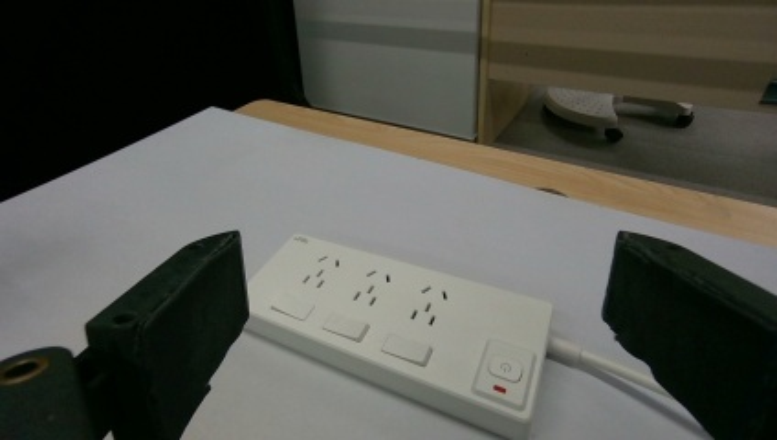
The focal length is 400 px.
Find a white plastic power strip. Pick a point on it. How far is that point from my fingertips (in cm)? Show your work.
Where the fingertips would meet: pixel (419, 243), depth ≈ 11.2 cm
White plastic power strip: pixel (435, 334), depth ≈ 25.0 cm
Ahead = object depth - fingertip depth = 25.0 - 11.2 = 13.8 cm
Right of the fingertips ≈ 2.1 cm
Down from the fingertips ≈ 6.6 cm
Straight-line distance = sqrt(ahead^2 + right^2 + down^2) = sqrt(13.8^2 + 2.1^2 + 6.6^2) = 15.4 cm
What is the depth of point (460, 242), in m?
0.352
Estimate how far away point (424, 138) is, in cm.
55.7
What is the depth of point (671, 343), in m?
0.075
